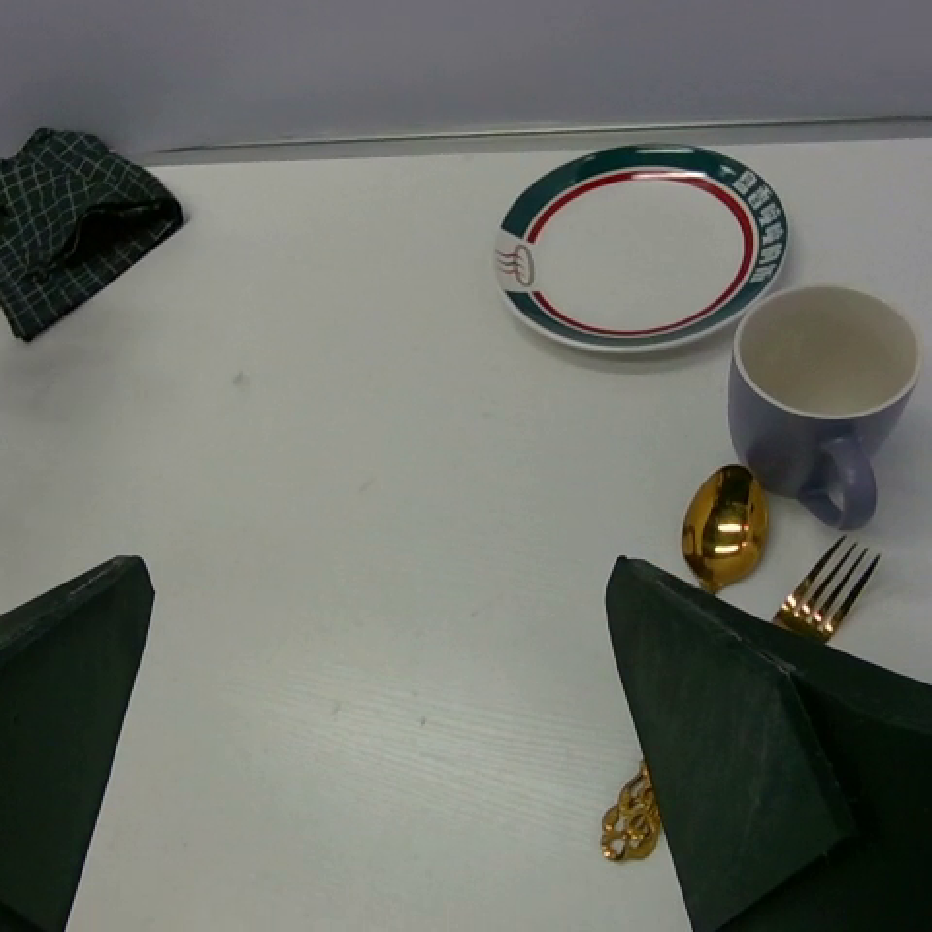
the way the mug at x=828, y=358 has to move sideways to be horizontally centred in the shot: left.
The vertical direction in the picture that takes the gold fork at x=810, y=612 to the mug at x=828, y=358 is up.
To avoid the gold fork at x=810, y=612, the gripper should sidestep left.
From the gold spoon at x=727, y=513, the jaws are off to the left as seen in the photo.
Vertical direction in the photo, the gold spoon at x=727, y=513 to the mug at x=828, y=358: up.
